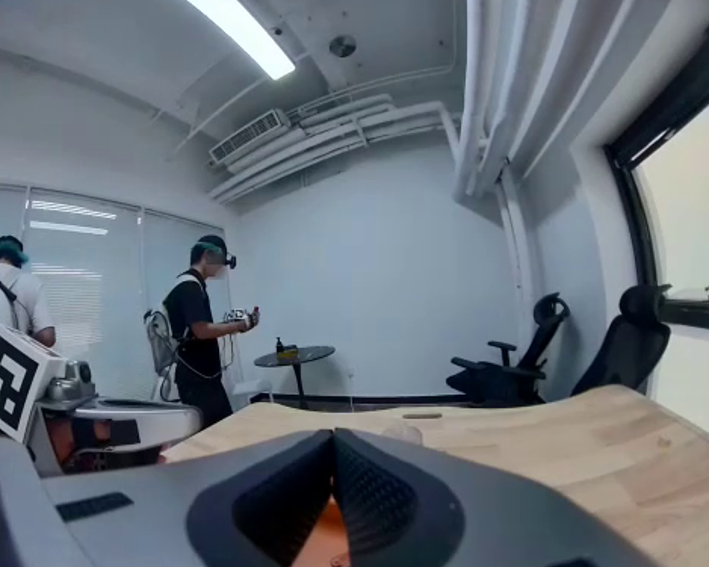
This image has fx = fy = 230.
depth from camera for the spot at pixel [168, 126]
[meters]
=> 1.95
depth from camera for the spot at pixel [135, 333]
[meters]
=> 1.48
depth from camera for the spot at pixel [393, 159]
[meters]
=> 2.34
